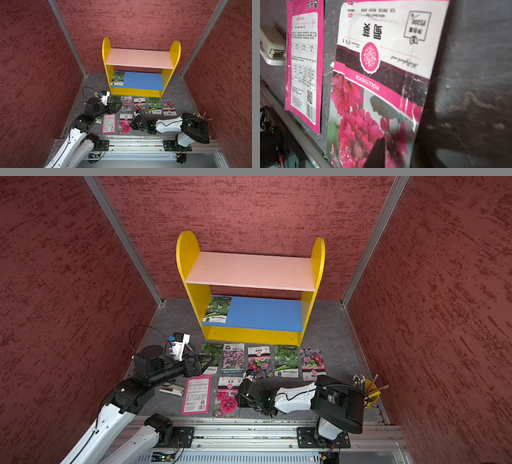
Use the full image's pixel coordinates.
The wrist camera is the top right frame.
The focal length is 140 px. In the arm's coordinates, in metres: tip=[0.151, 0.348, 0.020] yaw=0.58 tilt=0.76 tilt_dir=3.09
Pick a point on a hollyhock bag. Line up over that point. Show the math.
Hollyhock bag: at (384, 59)
Spot straight below the gripper: (396, 146)
Error right in the picture ≈ -0.012 m
Error up in the picture ≈ 0.057 m
Picture right, in the arm's axes = (cos(yaw), sin(yaw)) = (cos(0.58), sin(0.58)) = (0.836, 0.548)
Picture up, in the arm's axes = (-sin(yaw), cos(yaw)) = (-0.548, 0.836)
Move = error right × picture right + error up × picture up = -0.012 × (0.836, 0.548) + 0.057 × (-0.548, 0.836) = (-0.041, 0.041) m
Goal = tip + move = (0.151, 0.348) + (-0.041, 0.041) = (0.110, 0.389) m
Length of the move = √((-0.041)² + 0.041²) = 0.058 m
Lined up before the move (within 0.02 m)? 0.058 ≥ 0.02, so no
